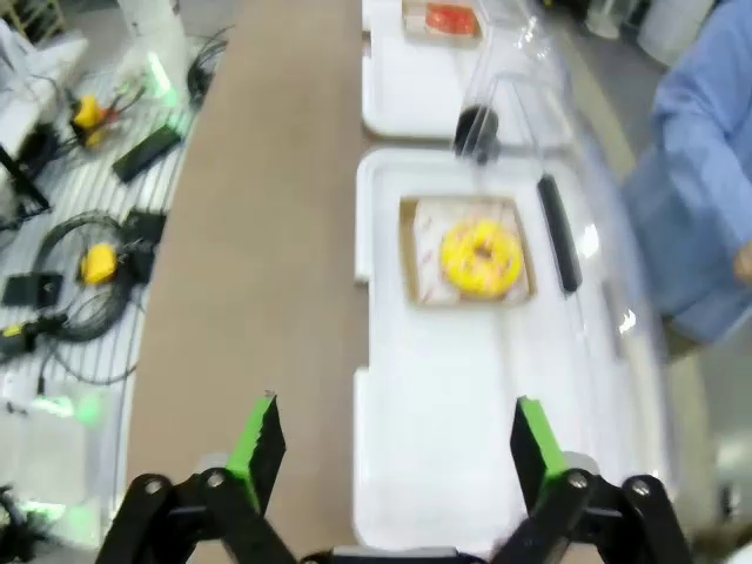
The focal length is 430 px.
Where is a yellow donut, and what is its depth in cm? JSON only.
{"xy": [482, 257], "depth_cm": 46.0}
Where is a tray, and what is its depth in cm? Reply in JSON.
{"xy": [448, 373], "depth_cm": 43.0}
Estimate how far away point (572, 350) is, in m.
0.452
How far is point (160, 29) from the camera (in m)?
0.656
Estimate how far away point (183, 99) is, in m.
0.773
